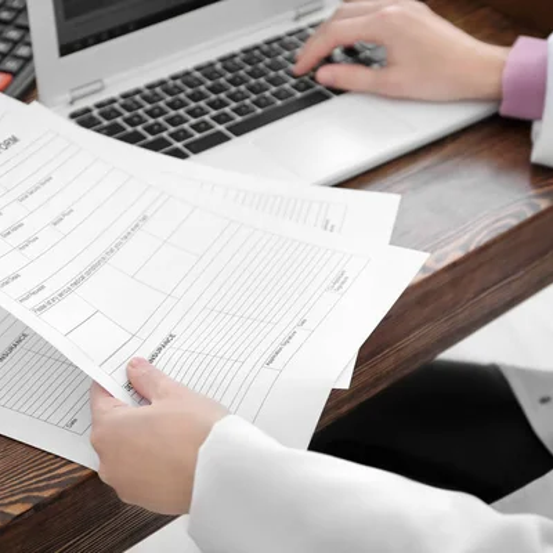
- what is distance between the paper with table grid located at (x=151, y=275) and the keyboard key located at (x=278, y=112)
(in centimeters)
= 21.4
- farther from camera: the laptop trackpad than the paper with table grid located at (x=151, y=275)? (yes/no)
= Yes
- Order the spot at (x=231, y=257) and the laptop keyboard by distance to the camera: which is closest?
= spot at (x=231, y=257)
